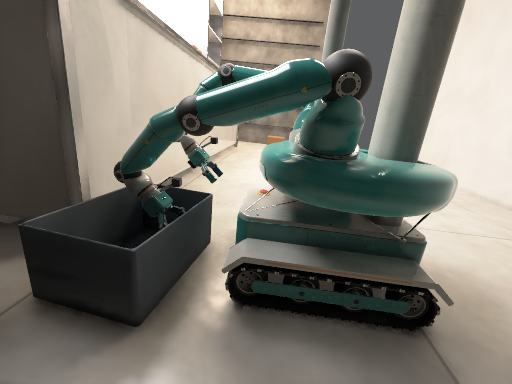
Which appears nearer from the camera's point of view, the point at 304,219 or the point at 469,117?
the point at 304,219

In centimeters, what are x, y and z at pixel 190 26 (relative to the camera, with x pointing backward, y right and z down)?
(-341.4, -93.5, -236.4)

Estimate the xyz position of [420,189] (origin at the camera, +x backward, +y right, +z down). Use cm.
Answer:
(-48.2, 33.1, -0.5)

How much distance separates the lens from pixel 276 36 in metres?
4.159

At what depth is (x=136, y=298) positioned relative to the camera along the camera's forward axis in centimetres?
51.9

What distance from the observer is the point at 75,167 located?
2.495ft

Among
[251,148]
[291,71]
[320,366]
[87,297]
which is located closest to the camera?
[291,71]

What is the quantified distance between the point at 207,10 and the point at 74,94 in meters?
3.453

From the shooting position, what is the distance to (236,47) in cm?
426.7

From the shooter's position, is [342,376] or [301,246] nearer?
[342,376]

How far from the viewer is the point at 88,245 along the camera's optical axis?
0.502 meters

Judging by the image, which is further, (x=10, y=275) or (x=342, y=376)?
(x=10, y=275)

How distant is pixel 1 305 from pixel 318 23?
4.959m

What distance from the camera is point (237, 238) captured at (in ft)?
2.309

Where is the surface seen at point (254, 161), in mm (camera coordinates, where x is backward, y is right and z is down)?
(-2733, -17, -349)

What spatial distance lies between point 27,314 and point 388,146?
3.204 ft

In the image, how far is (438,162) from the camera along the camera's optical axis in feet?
8.837

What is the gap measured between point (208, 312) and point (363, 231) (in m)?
0.456

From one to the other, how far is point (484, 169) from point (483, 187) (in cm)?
16.0

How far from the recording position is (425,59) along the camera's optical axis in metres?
0.574

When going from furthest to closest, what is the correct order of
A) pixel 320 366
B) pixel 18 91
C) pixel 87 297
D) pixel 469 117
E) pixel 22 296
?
pixel 469 117 → pixel 18 91 → pixel 22 296 → pixel 87 297 → pixel 320 366

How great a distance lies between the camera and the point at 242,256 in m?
0.586

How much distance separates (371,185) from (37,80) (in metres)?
0.945
